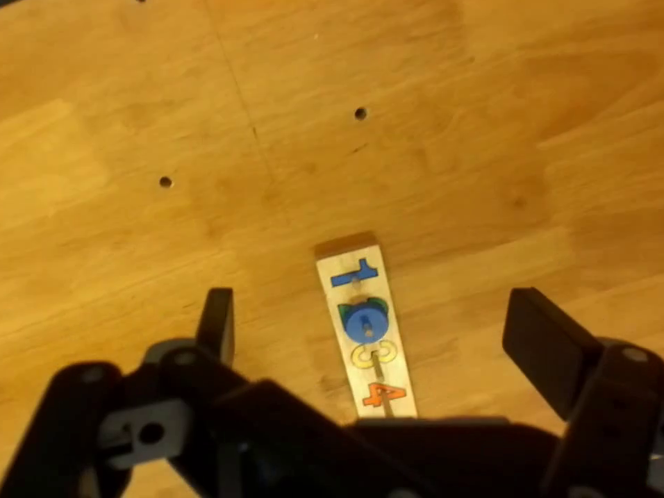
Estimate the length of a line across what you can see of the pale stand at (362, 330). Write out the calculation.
Real size ≈ 5.5 cm
Opposite edges: (336, 337), (398, 323)
Size in pixels = √((398 - 336)² + (337 - 323)²) = 64 px
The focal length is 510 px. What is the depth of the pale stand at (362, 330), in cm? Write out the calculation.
Depth = focal length × real size / size in pixels = 510 × 5.5 / 64 = 43.8 cm
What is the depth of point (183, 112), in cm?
38.0
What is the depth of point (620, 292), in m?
0.44
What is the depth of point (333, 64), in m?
0.37
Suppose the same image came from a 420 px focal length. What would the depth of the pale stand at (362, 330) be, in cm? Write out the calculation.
Depth = focal length × real size / size in pixels = 420 × 5.5 / 64 = 36.1 cm
